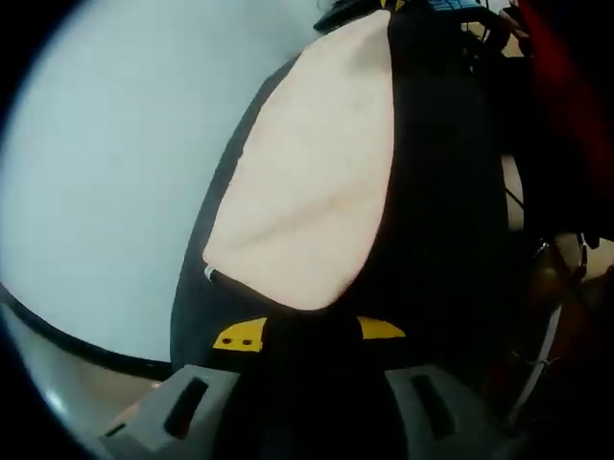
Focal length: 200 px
Point [229, 179] vs point [202, 117], which is nearer the lens?

point [229, 179]

From this vantage point, how far off is point [200, 185]? In metres, please. A rough figure will do.

0.59

How far are point [176, 106] and point [214, 276] from each other? In metres, please. A rough figure will do.

0.60

Of point [183, 297] and point [214, 276], is the latter farther from the camera?

No

What's the distance to point [176, 106] from the camera position? In metres, please. A rough figure will do.

0.47

